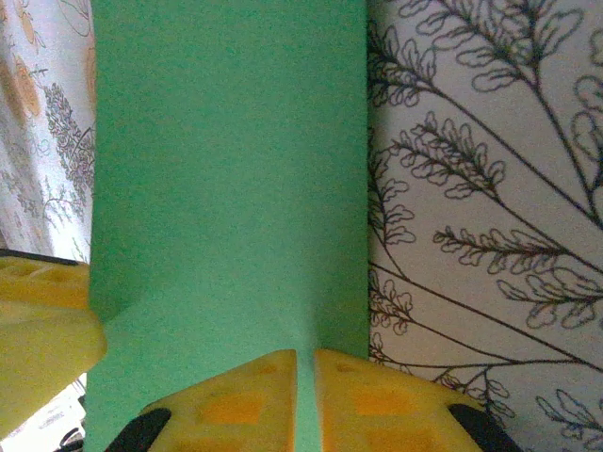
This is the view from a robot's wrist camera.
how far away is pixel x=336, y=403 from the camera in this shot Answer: I'd estimate 6.4 cm.
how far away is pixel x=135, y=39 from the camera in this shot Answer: I'd estimate 9.5 cm.
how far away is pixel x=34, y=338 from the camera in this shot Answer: I'd estimate 9.7 cm.
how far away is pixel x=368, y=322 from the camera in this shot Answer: I'd estimate 7.7 cm.
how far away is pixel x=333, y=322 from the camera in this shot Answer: I'd estimate 8.1 cm.
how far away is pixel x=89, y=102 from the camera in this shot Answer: I'd estimate 14.0 cm.
